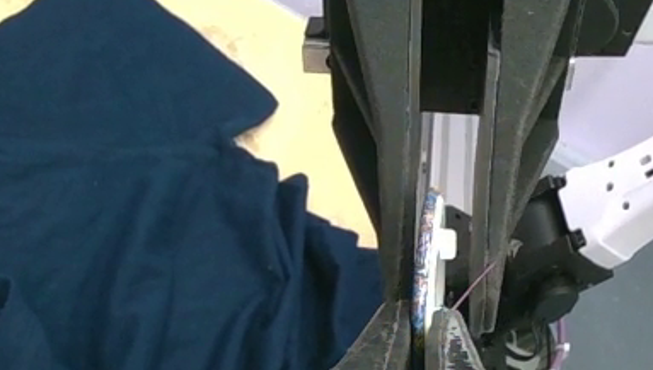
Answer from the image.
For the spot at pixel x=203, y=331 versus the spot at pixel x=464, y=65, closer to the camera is the spot at pixel x=464, y=65.
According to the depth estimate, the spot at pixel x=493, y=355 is 579mm from the camera.
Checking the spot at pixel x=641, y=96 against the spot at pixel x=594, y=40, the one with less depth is the spot at pixel x=594, y=40.
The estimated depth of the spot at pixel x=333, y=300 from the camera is 520mm.
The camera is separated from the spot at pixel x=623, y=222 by 472mm.
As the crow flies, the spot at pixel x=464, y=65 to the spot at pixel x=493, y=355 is 439mm.
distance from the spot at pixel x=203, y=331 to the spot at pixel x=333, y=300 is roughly 91mm
